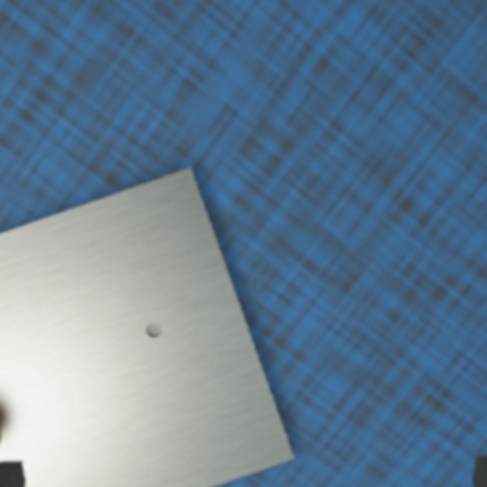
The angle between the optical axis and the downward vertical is 9 degrees.
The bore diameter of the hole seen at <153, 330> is 0.9 centimetres.
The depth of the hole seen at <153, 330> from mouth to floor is 0.5 centimetres.
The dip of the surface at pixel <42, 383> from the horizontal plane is 0 degrees.
